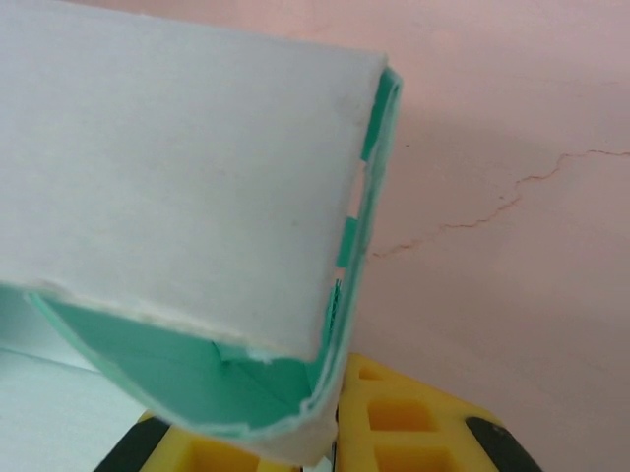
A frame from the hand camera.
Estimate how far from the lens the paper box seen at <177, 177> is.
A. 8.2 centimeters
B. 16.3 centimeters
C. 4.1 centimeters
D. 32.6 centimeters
C
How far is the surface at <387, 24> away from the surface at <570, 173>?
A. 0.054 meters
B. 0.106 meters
B
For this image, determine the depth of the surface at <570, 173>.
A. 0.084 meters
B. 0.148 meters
B
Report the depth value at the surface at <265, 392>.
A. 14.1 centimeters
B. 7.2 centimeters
B
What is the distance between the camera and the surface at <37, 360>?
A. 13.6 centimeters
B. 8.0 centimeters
A
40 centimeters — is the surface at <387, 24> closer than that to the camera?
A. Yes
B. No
A
